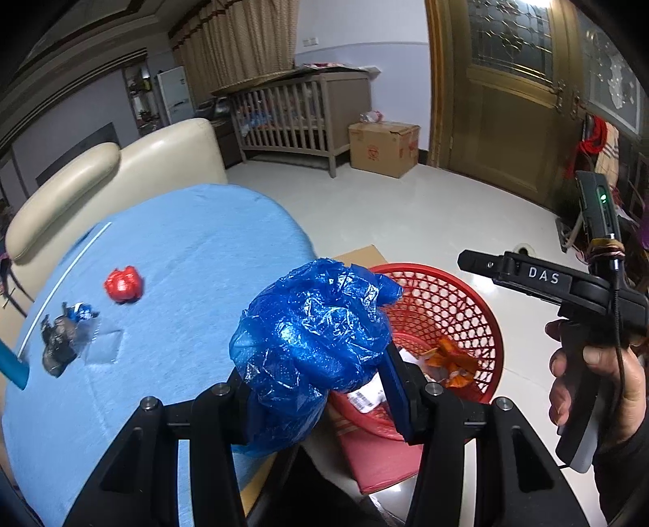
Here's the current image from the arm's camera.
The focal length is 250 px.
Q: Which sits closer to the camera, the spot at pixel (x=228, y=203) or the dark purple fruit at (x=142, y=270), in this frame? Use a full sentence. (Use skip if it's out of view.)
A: skip
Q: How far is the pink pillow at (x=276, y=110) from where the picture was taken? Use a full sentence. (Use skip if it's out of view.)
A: skip
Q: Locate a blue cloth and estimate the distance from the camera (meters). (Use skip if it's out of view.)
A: (x=170, y=251), 0.362 m
